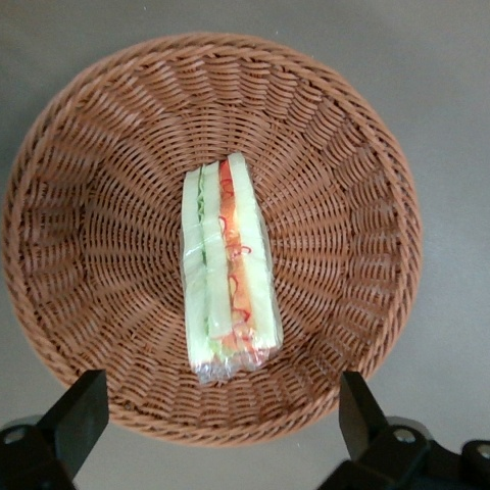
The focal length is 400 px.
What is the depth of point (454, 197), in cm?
32.8
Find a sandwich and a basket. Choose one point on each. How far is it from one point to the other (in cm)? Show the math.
Sandwich: pixel (228, 272), depth: about 22.8 cm
Basket: pixel (60, 276), depth: about 30.3 cm
Difference in the image plane: about 13.4 cm
Depth difference = 30.3 - 22.8 = 7.5 cm
Total distance = sqrt(difference in the image plane^2 + depth difference^2) = sqrt(13.4^2 + 7.5^2) = 15.4 cm
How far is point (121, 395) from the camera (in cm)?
29.8
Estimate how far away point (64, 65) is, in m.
0.30
